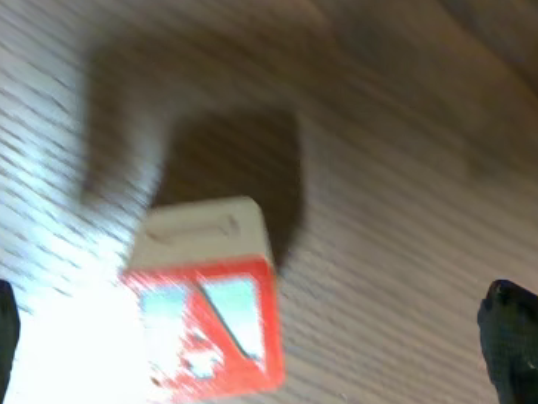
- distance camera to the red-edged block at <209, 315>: 9.2 centimeters
